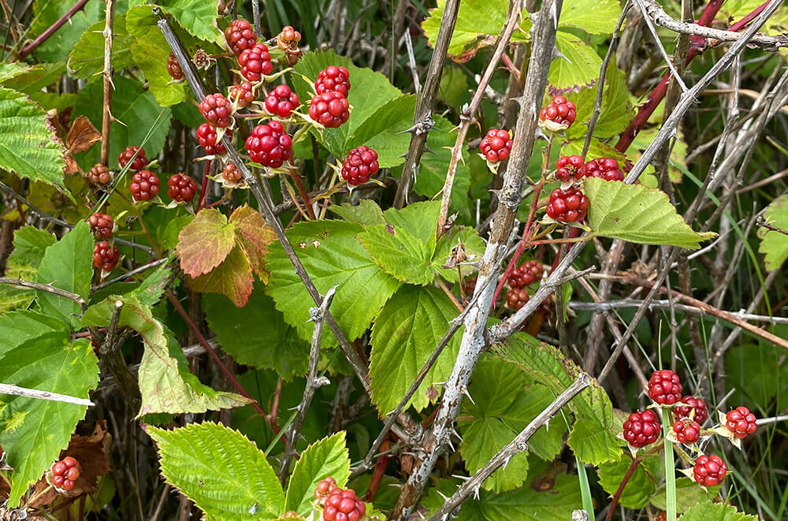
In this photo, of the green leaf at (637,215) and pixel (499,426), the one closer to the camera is the green leaf at (637,215).
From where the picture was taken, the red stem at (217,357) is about 16.9 in away.
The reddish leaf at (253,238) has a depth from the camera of 16.5 in.
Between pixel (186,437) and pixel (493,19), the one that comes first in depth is pixel (186,437).
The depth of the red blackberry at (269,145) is 14.3 in.
